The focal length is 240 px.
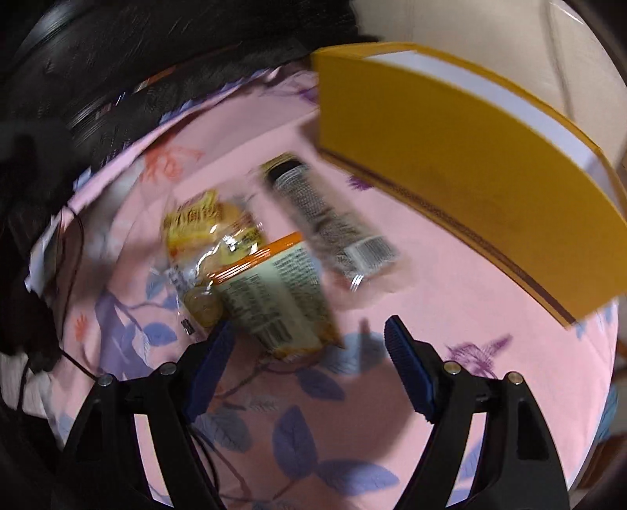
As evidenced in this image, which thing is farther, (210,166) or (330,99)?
(210,166)

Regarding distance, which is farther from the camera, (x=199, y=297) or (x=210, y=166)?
(x=210, y=166)

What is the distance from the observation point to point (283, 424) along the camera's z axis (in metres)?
0.123

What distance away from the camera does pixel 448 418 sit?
0.154 feet

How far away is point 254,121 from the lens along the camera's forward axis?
12.11 inches

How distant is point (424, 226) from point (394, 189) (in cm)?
4.3

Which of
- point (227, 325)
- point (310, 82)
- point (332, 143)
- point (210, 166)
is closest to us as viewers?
point (227, 325)

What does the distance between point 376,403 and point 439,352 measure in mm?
56

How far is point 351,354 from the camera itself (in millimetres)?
146

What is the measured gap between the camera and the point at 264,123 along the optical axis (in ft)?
0.986

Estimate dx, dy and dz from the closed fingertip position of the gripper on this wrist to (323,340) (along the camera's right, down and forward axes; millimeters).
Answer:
(6, 10, 0)

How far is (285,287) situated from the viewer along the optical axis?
13.3cm

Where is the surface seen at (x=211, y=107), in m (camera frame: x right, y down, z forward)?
(-0.167, -0.249, 0.321)

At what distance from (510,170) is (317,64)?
0.538 feet

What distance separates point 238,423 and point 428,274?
172 millimetres

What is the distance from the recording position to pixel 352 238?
159 mm

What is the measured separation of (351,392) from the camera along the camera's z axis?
13.2cm

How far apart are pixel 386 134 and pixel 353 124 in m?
0.032

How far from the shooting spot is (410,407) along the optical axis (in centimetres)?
12.3

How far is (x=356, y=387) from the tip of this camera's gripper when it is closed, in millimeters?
53

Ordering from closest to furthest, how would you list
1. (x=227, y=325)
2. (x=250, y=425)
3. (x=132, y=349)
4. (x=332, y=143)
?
(x=227, y=325), (x=250, y=425), (x=132, y=349), (x=332, y=143)

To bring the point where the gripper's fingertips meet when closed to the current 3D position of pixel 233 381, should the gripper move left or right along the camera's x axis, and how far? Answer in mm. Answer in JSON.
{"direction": "left", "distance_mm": 52}

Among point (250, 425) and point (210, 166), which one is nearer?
point (250, 425)

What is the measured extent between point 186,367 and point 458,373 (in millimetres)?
96

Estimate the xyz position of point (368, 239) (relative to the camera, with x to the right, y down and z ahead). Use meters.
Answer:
(0.039, -0.012, 0.160)

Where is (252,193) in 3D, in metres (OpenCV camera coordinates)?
(-0.056, -0.062, 0.223)

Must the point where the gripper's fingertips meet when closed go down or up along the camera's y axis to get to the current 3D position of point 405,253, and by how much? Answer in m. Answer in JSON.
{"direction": "up", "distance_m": 0.039}
